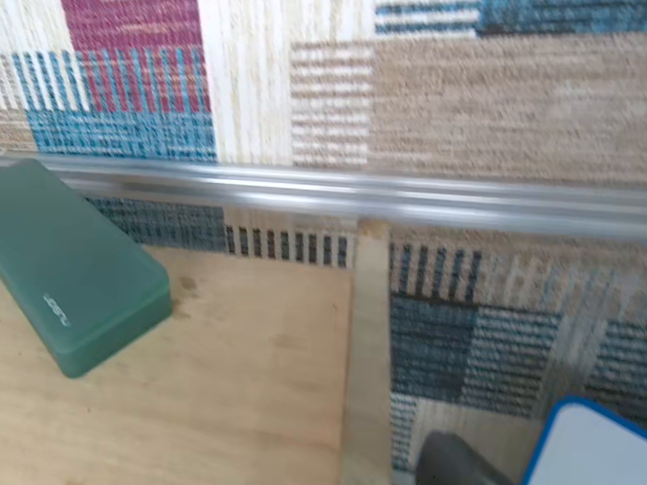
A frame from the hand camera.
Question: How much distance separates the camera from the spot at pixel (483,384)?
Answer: 0.634 m

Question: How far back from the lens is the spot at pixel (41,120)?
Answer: 0.476 m

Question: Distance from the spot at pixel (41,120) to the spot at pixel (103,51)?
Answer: 0.119 m

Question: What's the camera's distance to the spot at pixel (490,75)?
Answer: 0.427 m

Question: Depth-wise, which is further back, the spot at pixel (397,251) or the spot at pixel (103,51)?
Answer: The spot at pixel (397,251)

